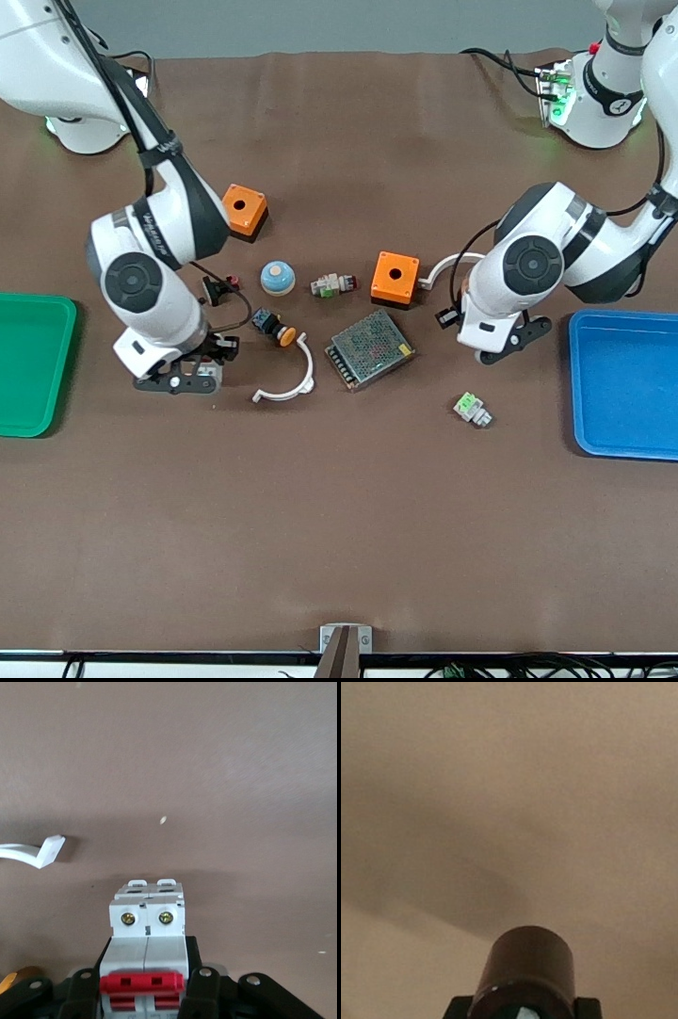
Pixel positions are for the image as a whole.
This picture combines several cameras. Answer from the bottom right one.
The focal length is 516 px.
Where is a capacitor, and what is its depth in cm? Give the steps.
Position in the image: (521, 998)
Opposite edges: (473, 1003), (573, 1003)
Size in the image = 573 - 473 = 100 px
Actual size: about 2.8 cm
Distance = focal length * actual size / size in the image = 516 * 2.8 / 100 = 14.4 cm
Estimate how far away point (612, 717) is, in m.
0.17
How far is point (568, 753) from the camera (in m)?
0.18
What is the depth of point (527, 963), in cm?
15.1
